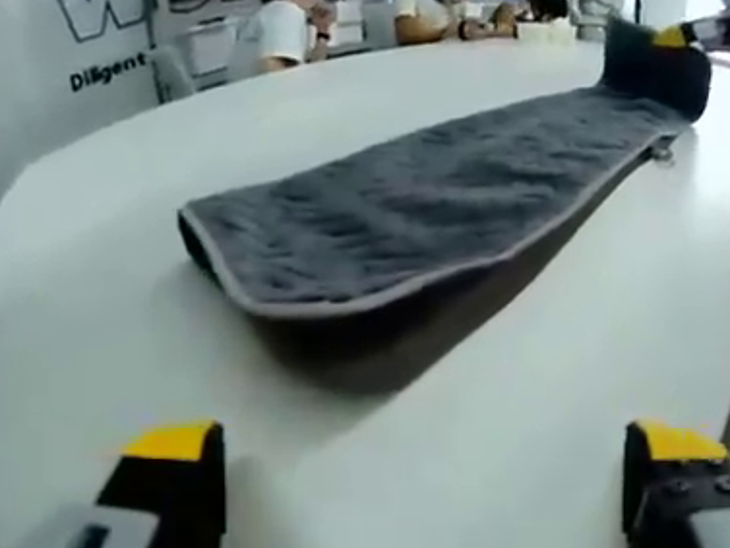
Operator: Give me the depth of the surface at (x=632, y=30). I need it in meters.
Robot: It's 0.382 m away.
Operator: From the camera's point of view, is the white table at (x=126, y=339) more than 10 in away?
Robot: No.
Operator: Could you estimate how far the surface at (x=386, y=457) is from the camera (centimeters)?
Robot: Close to 12.8 cm.
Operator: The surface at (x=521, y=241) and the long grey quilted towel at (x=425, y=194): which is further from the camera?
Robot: The long grey quilted towel at (x=425, y=194) is farther.
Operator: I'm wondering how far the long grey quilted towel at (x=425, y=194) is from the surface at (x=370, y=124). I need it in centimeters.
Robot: I get 24.6 cm.
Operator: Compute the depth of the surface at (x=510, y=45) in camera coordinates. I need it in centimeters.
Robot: 112.0 cm.
